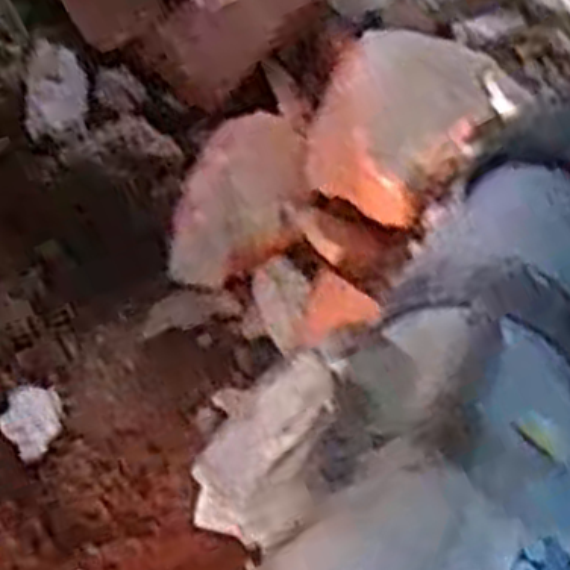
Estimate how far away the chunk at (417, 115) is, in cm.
54.3
